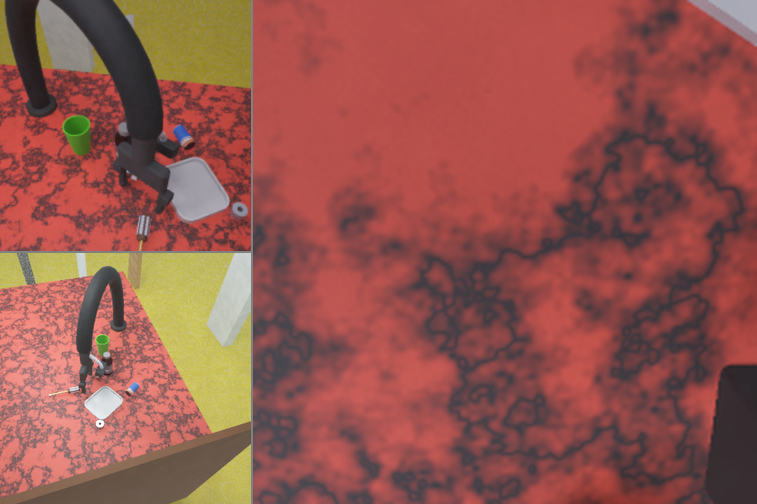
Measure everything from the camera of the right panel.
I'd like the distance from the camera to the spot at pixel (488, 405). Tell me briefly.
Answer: Close to 14.1 cm.
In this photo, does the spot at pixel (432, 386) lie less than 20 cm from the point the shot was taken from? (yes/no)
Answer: yes
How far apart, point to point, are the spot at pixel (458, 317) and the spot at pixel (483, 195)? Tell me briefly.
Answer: About 1.7 cm apart.
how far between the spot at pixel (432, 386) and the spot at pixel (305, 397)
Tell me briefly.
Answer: About 1.7 cm.
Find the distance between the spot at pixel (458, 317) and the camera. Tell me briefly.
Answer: Around 13.6 cm.
